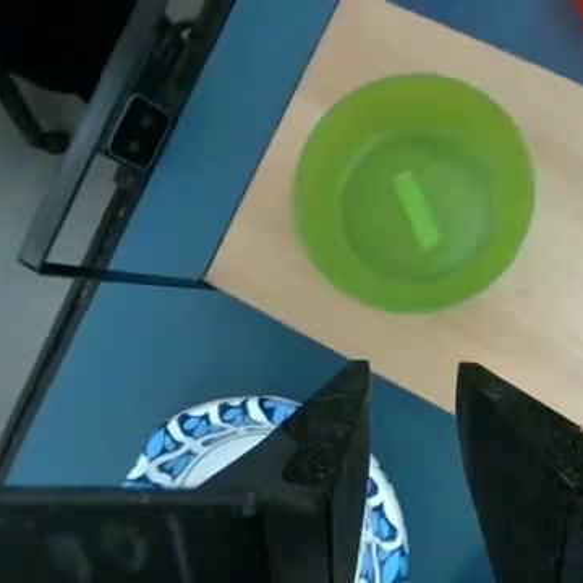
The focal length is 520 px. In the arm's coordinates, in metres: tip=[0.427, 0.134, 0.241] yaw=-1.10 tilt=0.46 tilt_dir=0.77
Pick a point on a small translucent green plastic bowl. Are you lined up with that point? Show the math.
Small translucent green plastic bowl: pixel (415, 191)
Going straight down, the gripper lands at: (432, 353)
Error right in the picture ~ -0.009 m
Error up in the picture ~ 0.093 m
Picture right, in the arm's axes = (cos(yaw), sin(yaw)) = (cos(-1.10), sin(-1.10)) = (0.454, -0.891)
Picture up, in the arm's axes = (-sin(yaw), cos(yaw)) = (0.891, 0.454)
Move = error right * picture right + error up * picture up = -0.009 * (0.454, -0.891) + 0.093 * (0.891, 0.454) = (0.079, 0.050) m
New position = tip + move = (0.427, 0.134) + (0.079, 0.050) = (0.506, 0.184) m
Distance to move = sqrt(0.079**2 + 0.050**2) = 0.093 m
Lined up (within 0.02 m)? 0.093 >= 0.02, so no
